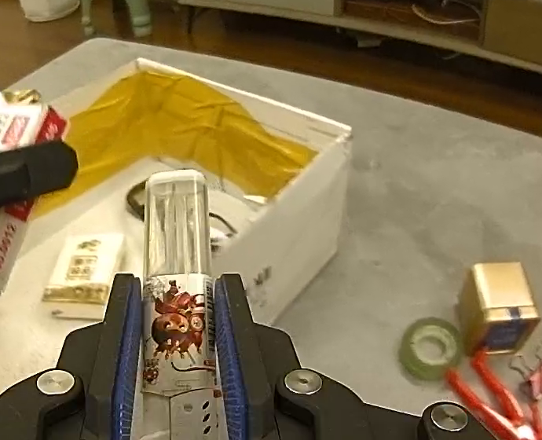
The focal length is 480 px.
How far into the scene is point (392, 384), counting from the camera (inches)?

~12.6 inches

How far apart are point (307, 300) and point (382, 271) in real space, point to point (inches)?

~2.7 inches

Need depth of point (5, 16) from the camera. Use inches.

~88.7 inches

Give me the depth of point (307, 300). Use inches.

~14.8 inches

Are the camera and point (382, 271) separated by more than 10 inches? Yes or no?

Yes

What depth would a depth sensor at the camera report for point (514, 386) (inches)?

~12.2 inches

